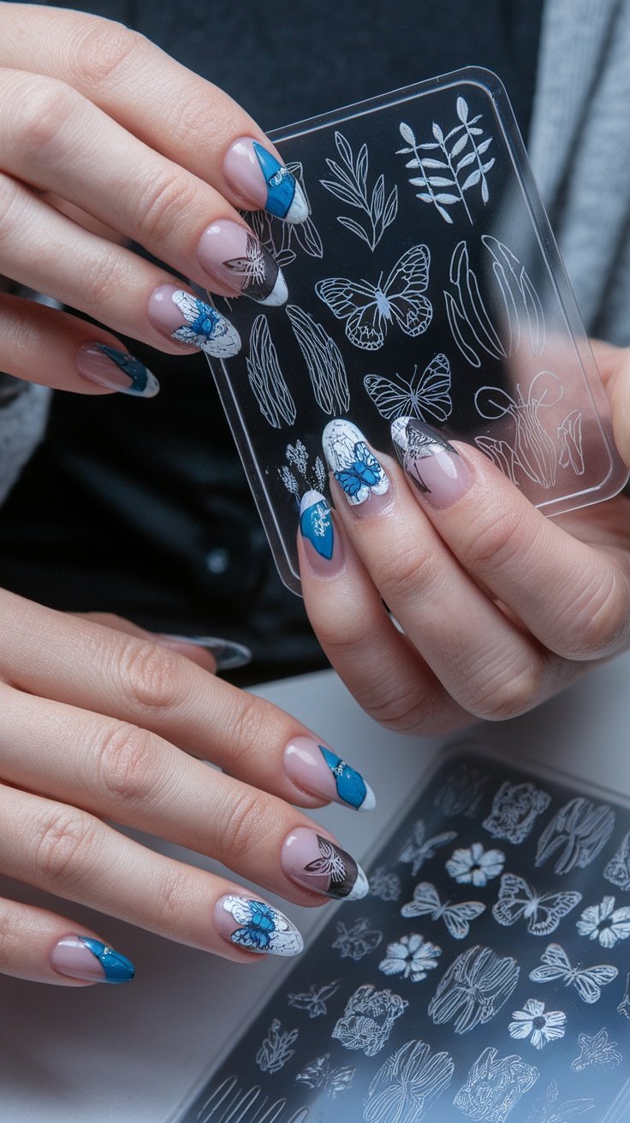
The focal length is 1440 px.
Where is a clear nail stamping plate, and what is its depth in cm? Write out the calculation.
Pixel: (417, 306)
Edge pixels: (295, 590), (407, 91)
Size in the image = sqrt((407 - 295)**2 + (590 - 91)**2) = 511 px
Actual size ~ 10.3 cm
Distance from the camera = focal length * actual size / size in the image = 1440 * 10.3 / 511 = 29.0 cm
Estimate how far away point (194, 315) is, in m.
0.276
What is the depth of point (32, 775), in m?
0.289
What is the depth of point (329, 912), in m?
0.304
